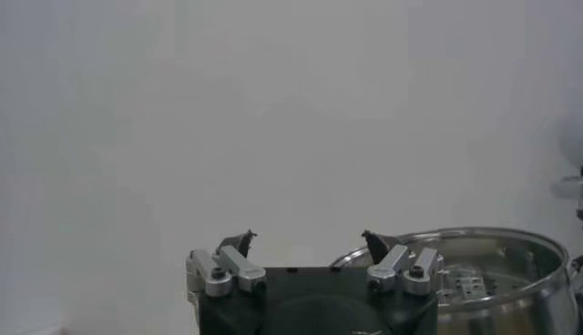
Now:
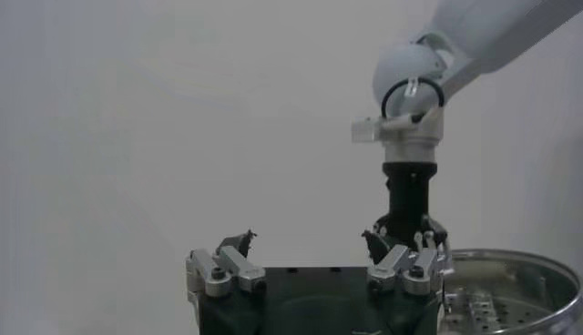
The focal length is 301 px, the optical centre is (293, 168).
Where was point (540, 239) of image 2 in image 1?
[531, 220]
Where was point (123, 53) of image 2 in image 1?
[117, 34]
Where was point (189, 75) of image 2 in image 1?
[186, 56]
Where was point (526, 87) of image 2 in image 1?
[523, 70]
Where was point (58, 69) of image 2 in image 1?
[51, 50]
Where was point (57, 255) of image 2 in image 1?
[58, 237]
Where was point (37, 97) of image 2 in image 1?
[31, 79]
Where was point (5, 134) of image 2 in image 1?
[0, 116]
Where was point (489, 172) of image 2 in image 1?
[483, 154]
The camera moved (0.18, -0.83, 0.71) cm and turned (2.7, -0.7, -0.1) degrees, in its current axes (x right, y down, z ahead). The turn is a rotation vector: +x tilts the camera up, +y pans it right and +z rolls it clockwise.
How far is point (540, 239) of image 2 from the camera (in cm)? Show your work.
In image 1: (531, 220)
Lens distortion: small
Corrected for the turn = (531, 220) rotated by (-2.7, 0.7, 0.1) degrees = (539, 236)
Disparity in y = 236 - 239 = -3 px, too small to triangulate
Estimated depth ≈ 74.2 cm
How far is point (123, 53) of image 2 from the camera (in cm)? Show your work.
In image 1: (117, 34)
Lens distortion: small
Corrected for the turn = (117, 34) rotated by (-2.7, 0.7, 0.1) degrees = (125, 51)
Disparity in x = 125 - 123 = 2 px, too small to triangulate
Estimated depth ≈ 67.4 cm
